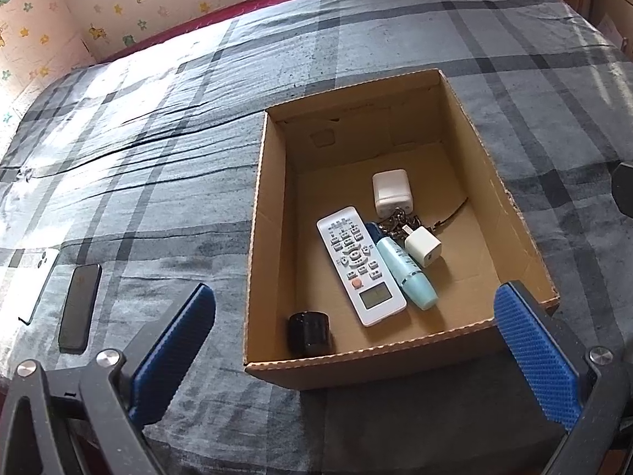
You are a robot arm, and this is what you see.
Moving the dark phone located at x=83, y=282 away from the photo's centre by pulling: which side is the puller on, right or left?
left
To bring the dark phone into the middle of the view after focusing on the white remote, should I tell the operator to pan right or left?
left
